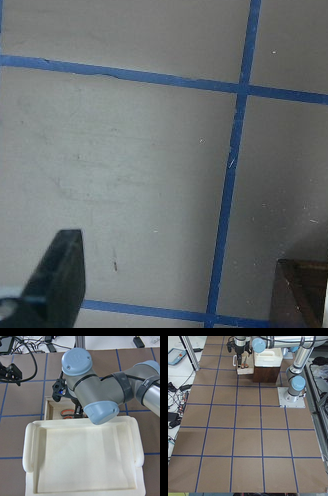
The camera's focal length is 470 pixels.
What's the gripper-frame vertical offset between the gripper's line and the drawer located at (294, 317) (inches)?
=> It's 6.6in down.
Is the target, the drawer located at (294, 317), left or right of where the fingers are?
=> Right.
Guess how far the drawer located at (294, 317) is from the lens. Measure in inches.
=> 15.1in.
